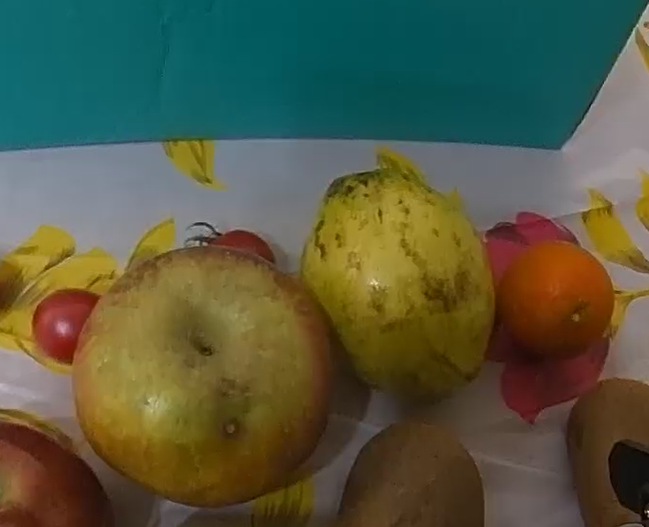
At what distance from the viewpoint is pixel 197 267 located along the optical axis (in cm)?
18.1

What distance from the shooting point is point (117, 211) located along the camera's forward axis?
0.250m

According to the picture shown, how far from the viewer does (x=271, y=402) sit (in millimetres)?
170

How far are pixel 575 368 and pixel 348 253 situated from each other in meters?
0.111

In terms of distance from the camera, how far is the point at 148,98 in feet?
0.805

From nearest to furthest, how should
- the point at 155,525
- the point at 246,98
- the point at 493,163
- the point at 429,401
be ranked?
the point at 155,525 < the point at 429,401 < the point at 246,98 < the point at 493,163

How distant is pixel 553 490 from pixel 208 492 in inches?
4.93

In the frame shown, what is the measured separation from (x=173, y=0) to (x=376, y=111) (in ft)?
0.308

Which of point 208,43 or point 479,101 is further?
point 479,101

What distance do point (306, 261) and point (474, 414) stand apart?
0.080 metres

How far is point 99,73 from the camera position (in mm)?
230

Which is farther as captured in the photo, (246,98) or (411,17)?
(246,98)

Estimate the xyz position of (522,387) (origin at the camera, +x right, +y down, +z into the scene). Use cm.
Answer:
(7.2, 4.1, 24.5)

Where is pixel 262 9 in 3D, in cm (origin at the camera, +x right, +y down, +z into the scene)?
(-1.7, -8.1, 21.8)

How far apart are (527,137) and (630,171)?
0.193ft

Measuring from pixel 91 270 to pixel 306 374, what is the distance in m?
0.099

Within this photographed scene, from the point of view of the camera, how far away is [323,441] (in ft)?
0.719

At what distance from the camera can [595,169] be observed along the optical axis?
1.015 feet

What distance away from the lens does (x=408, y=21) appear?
0.763 ft

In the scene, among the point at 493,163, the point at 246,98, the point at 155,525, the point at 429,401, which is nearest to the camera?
the point at 155,525

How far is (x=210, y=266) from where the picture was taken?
0.595 feet

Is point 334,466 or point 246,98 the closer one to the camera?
point 334,466

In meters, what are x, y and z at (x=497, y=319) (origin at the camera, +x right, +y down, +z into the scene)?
(0.063, 0.019, 0.256)
